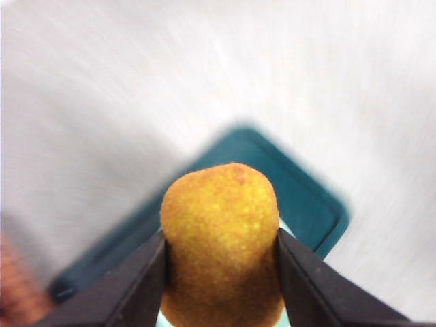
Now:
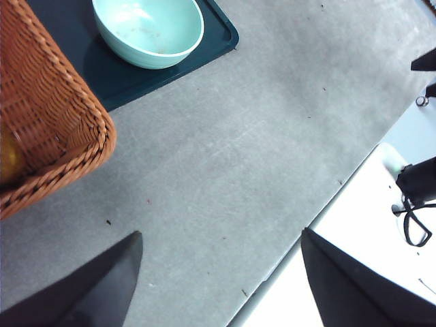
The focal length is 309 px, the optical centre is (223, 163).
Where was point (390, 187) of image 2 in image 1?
out of view
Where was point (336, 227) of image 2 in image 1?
out of view
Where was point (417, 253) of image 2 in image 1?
out of view
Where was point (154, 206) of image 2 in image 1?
out of view
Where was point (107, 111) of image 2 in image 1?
out of view
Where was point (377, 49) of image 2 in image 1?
out of view
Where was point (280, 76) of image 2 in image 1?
[426, 248]
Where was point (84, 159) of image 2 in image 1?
out of view
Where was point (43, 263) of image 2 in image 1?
out of view
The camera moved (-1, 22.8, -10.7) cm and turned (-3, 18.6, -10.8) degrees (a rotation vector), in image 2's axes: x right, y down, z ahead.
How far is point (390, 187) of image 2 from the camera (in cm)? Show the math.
Same point in image 1: out of view, so can't triangulate
Depth by eye: about 49.2 cm
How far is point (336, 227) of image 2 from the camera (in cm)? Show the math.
Same point in image 1: out of view, so can't triangulate
Depth by eye: about 41.6 cm
